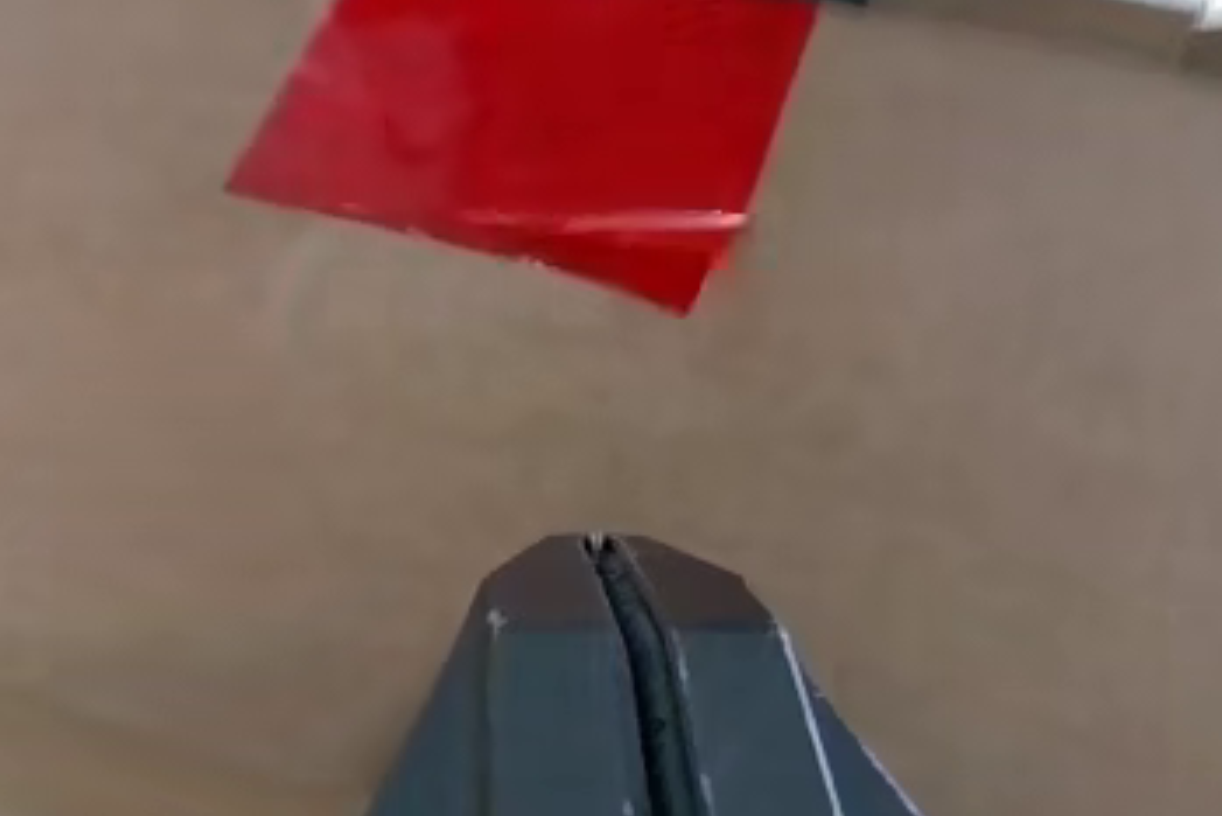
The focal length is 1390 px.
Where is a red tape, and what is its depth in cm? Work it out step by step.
Location: (554, 110)
Edge pixels: (313, 39), (763, 159)
Apparent size = √((763 − 313)² + (159 − 39)²) = 466 px
Physical size ≈ 4.5 cm
Distance = focal length × physical size / apparent size = 1390 × 4.5 / 466 = 13.4 cm
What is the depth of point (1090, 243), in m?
0.122
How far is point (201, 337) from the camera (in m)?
0.115
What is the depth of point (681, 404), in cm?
11.2
